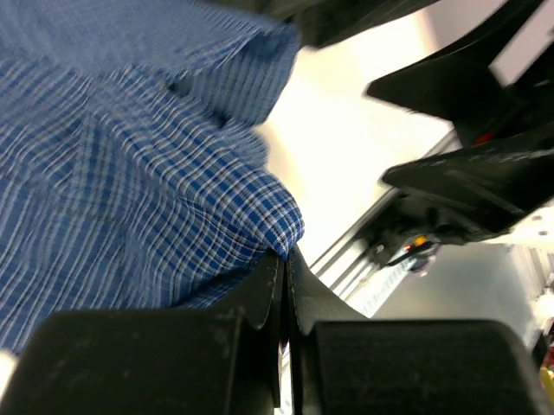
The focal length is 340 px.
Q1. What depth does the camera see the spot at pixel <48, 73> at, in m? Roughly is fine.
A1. around 0.26 m

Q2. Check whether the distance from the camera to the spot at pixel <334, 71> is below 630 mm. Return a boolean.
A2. true

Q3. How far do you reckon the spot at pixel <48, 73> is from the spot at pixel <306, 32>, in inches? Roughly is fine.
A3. around 12 in

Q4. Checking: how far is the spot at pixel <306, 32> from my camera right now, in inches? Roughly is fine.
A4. around 17 in

